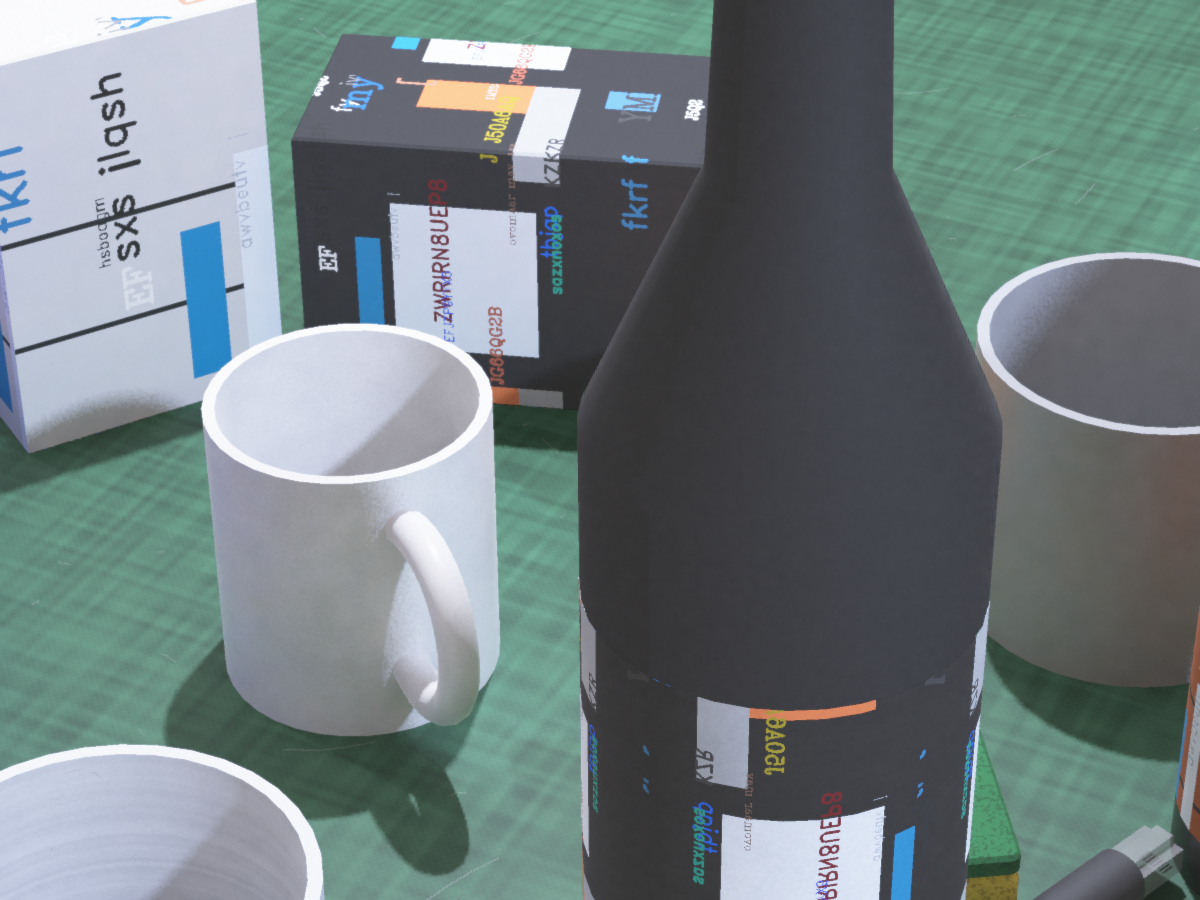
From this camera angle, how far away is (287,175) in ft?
3.284

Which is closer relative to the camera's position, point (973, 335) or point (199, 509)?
point (199, 509)

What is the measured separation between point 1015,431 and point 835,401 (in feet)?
0.832

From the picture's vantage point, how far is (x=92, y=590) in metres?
0.815

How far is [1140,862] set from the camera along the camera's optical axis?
70.7 cm

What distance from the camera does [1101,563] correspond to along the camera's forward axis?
75.9 centimetres

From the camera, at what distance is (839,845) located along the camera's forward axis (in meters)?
0.555

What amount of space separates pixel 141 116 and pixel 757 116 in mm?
368

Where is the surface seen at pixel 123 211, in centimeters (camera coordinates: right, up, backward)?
(-13.2, 6.6, -84.4)

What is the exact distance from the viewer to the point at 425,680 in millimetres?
745

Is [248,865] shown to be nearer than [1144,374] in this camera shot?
Yes

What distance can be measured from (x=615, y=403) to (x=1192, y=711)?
225 millimetres

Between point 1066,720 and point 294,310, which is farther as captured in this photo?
point 294,310

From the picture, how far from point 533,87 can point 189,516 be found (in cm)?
15.6

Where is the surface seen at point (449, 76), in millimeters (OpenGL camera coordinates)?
(-43, 107, -877)

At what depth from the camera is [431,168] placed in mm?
846

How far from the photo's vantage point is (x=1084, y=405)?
32.62 inches
